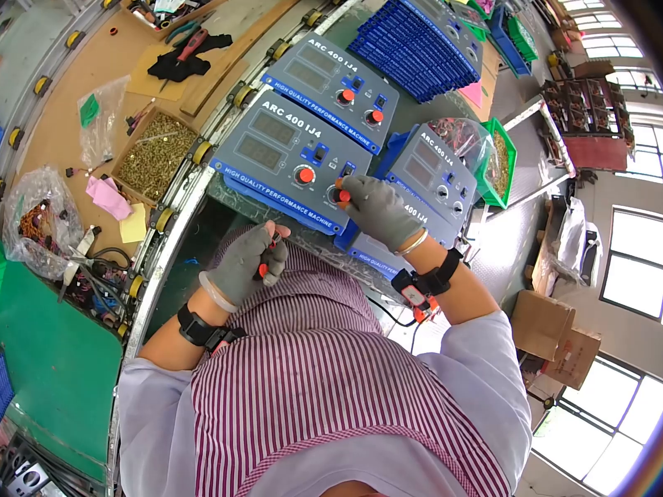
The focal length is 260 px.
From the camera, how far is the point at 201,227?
1090mm

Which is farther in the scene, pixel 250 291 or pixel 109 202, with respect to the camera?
pixel 109 202

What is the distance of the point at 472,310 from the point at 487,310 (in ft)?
0.078

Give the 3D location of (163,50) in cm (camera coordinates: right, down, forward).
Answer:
(-37.1, -46.2, 35.1)

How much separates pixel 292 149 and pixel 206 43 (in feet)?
1.307

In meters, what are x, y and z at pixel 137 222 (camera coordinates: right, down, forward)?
(-0.407, -0.056, 0.421)

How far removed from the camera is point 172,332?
0.261m

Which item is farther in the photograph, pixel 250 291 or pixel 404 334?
pixel 404 334

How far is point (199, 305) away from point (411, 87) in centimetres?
62.2

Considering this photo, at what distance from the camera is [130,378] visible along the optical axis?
0.663 feet

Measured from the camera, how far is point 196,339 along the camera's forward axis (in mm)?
276

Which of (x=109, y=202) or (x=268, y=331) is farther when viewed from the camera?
(x=109, y=202)

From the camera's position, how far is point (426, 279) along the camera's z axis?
0.333m

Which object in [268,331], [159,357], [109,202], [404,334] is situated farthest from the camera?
[404,334]

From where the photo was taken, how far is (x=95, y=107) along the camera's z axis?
300mm

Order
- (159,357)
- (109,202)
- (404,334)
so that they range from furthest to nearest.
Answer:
(404,334)
(109,202)
(159,357)

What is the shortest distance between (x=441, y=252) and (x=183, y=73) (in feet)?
2.001

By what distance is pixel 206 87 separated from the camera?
0.406 metres

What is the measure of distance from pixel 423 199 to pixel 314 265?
251mm

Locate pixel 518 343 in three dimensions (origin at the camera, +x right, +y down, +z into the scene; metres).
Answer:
(2.776, 1.373, 2.786)

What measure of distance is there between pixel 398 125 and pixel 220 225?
3.089 feet

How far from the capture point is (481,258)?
2.041 m

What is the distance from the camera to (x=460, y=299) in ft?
1.010
